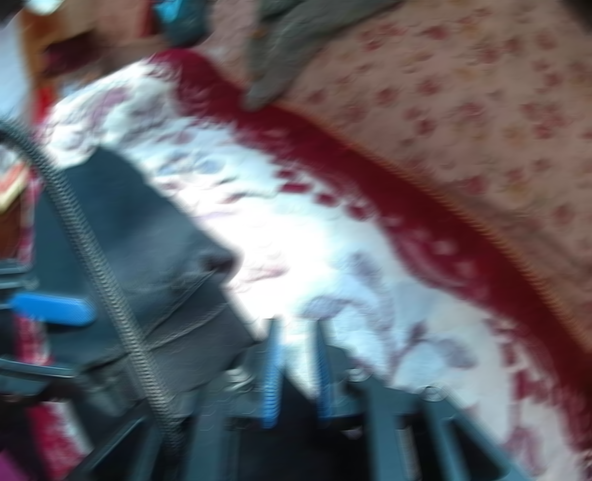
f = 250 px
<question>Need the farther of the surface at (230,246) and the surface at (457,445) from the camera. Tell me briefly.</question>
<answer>The surface at (230,246).</answer>
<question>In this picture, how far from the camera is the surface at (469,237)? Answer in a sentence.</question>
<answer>The depth is 8.5in.</answer>
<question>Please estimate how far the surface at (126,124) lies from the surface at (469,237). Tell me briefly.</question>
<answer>23.1in or so.</answer>
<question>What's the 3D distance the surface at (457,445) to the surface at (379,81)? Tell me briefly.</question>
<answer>roughly 14.3in</answer>
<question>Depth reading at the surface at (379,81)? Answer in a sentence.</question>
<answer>The surface at (379,81) sits about 10.7in away.</answer>
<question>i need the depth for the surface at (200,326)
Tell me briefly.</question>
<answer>Approximately 4.3in.</answer>
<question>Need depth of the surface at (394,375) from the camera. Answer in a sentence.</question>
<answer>It's 4.6in away.</answer>
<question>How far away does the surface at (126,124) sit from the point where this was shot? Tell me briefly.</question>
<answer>Approximately 14.7in.</answer>
